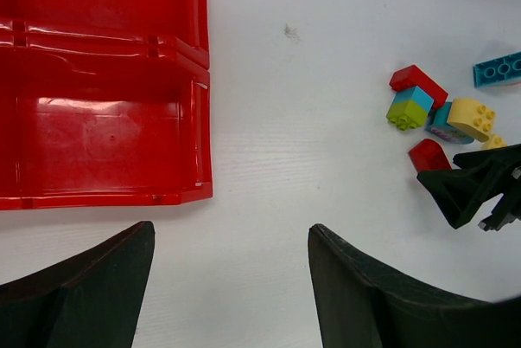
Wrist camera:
(1) If the camera had to dodge the lime green brick seen at (x=406, y=114), which way should it dodge, left or right?
Solution: left
(2) In the camera's view, would moving the gripper a little to the right bring it sideways nearer to the lime green brick seen at (x=406, y=114)?
Solution: yes
(3) If this photo were cropped to just its left half, would most of the yellow square brick seen at (x=470, y=116) survive the crop?
Solution: no
